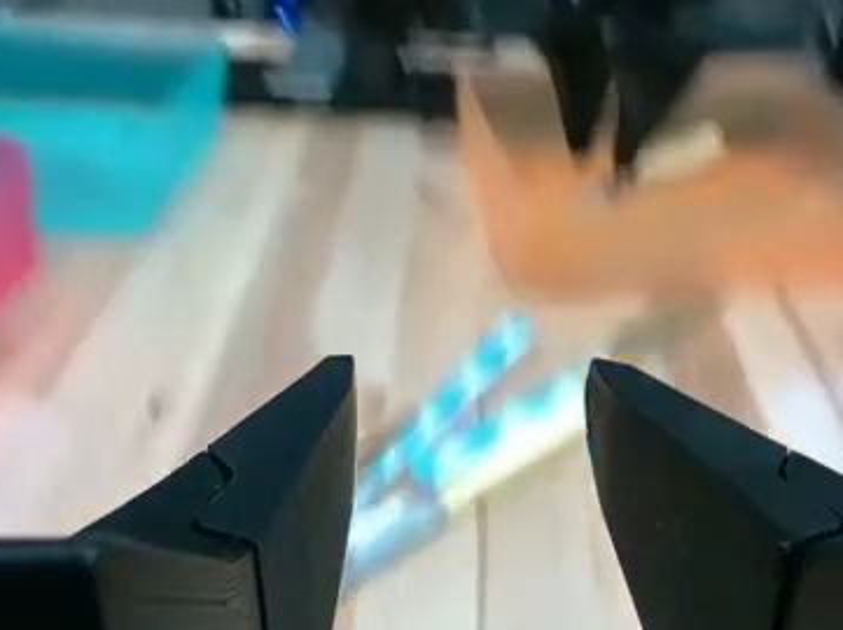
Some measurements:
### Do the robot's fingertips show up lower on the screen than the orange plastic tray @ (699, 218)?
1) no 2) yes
2)

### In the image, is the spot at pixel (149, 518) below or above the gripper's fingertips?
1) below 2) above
1)

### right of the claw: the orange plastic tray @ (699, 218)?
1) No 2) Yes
2)

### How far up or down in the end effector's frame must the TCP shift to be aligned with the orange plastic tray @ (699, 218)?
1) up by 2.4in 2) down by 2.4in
2)

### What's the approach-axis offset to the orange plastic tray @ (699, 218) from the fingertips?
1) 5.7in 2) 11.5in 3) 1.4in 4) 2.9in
2)

